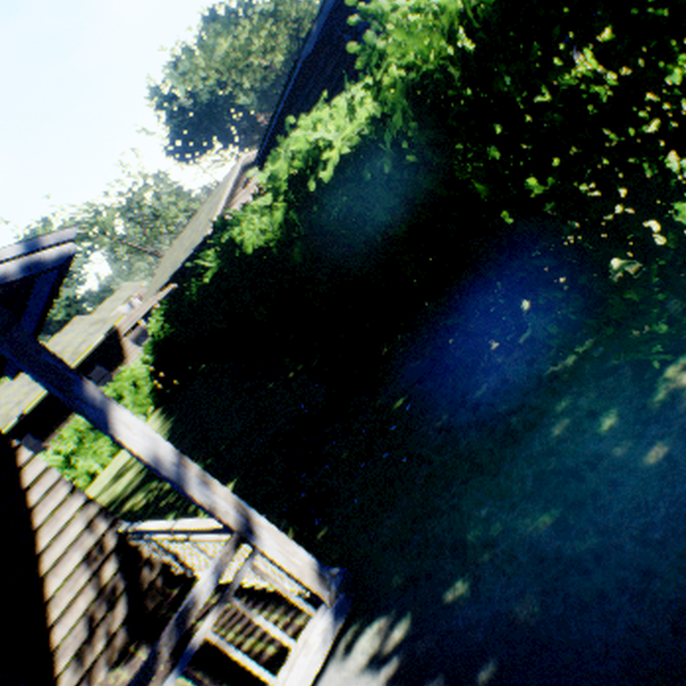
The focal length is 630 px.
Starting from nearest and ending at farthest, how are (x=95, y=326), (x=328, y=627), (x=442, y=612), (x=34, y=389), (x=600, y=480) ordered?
(x=600, y=480) → (x=442, y=612) → (x=328, y=627) → (x=34, y=389) → (x=95, y=326)

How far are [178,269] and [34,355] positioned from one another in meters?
44.4

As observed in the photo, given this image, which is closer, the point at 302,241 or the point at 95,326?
the point at 302,241

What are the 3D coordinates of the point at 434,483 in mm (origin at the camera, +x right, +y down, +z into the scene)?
(867, 1237, 5894)

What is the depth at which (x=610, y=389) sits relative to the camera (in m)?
4.68

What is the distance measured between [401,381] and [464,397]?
1.89 metres

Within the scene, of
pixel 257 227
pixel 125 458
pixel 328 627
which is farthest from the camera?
pixel 125 458

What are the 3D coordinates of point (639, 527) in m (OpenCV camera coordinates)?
(1.73, 1.05, 3.63)

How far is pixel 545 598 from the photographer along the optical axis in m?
3.91

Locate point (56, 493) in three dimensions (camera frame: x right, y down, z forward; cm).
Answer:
(-373, 190, 940)

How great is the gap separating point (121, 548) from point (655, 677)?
26.3 ft

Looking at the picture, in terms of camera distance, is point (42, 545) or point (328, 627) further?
point (42, 545)

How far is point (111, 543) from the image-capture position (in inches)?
378

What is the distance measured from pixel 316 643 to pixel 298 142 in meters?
3.91

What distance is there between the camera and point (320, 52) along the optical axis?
14.4 meters

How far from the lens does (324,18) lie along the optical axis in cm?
1242

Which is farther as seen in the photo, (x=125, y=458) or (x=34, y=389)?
(x=34, y=389)

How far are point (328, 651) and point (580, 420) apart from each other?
2.73 meters

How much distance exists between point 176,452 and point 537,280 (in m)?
3.04

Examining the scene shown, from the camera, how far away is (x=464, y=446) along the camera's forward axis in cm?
591

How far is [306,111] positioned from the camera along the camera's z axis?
62.9 ft

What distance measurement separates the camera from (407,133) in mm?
4132

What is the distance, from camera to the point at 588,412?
185 inches
